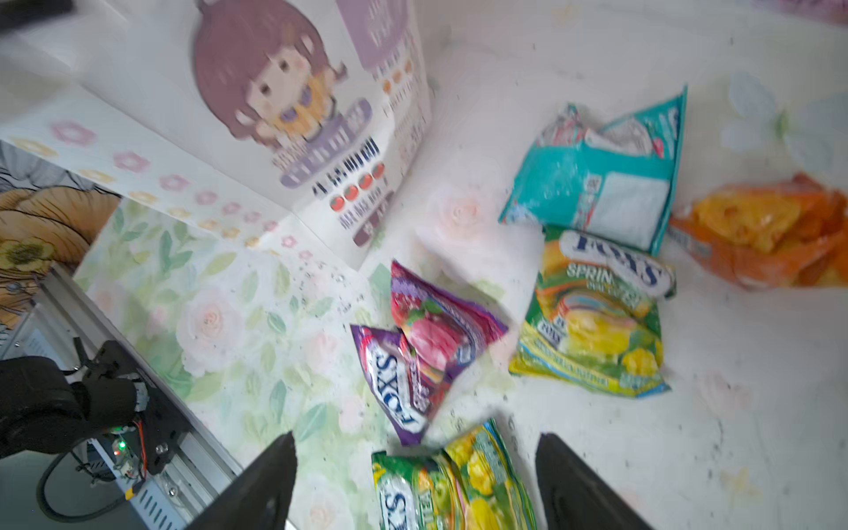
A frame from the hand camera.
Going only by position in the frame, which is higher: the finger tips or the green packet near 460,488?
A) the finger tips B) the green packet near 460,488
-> A
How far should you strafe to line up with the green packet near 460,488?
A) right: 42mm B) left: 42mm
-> A
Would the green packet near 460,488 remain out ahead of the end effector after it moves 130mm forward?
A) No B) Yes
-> A
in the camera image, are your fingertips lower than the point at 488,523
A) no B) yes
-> A
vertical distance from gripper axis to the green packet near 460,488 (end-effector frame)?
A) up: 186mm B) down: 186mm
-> B
